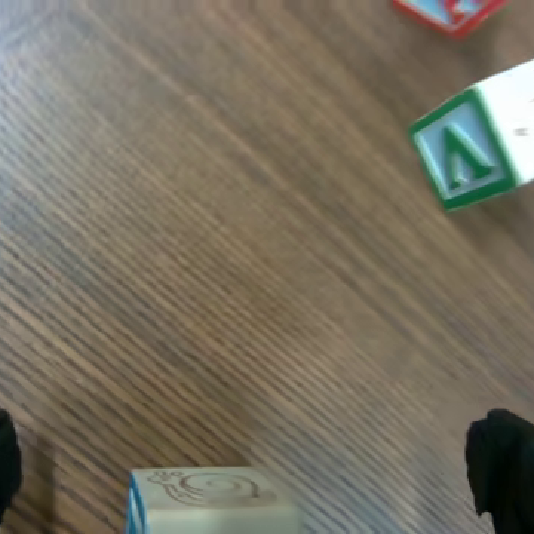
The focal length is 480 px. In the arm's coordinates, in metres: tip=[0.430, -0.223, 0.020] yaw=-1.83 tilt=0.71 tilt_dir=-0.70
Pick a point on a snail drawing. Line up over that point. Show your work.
Snail drawing: at (214, 502)
Where the gripper would land: (211, 420)
Gap right in the picture ≈ -0.006 m
Gap up in the picture ≈ -0.012 m
Picture right, in the arm's axes = (cos(yaw), sin(yaw)) = (cos(-1.83), sin(-1.83)) = (-0.256, -0.967)
Picture up, in the arm's axes = (-sin(yaw), cos(yaw)) = (0.967, -0.256)
Move = gap right × picture right + gap up × picture up = -0.006 × (-0.256, -0.967) + (-0.012) × (0.967, -0.256) = (-0.010, 0.009) m
Goal = tip + move = (0.430, -0.223) + (-0.010, 0.009) = (0.420, -0.214) m
Length of the move = √((-0.010)² + 0.009²) = 0.013 m
Lined up before moving (within 0.02 m)? 0.013 < 0.02, so yes
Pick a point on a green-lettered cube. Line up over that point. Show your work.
Green-lettered cube: at (500, 132)
Where the gripper would land: (211, 420)
Gap right in the picture ≈ 0.067 m
Gap up in the picture ≈ 0.074 m
Picture right, in the arm's axes = (cos(yaw), sin(yaw)) = (cos(-1.83), sin(-1.83)) = (-0.256, -0.967)
Picture up, in the arm's axes = (-sin(yaw), cos(yaw)) = (0.967, -0.256)
Move = gap right × picture right + gap up × picture up = 0.067 × (-0.256, -0.967) + 0.074 × (0.967, -0.256) = (0.054, -0.084) m
Goal = tip + move = (0.430, -0.223) + (0.054, -0.084) = (0.484, -0.307) m
Length of the move = √(0.054² + (-0.084)²) = 0.100 m
Lined up before moving (within 0.02 m)? 0.100 ≥ 0.02, so no
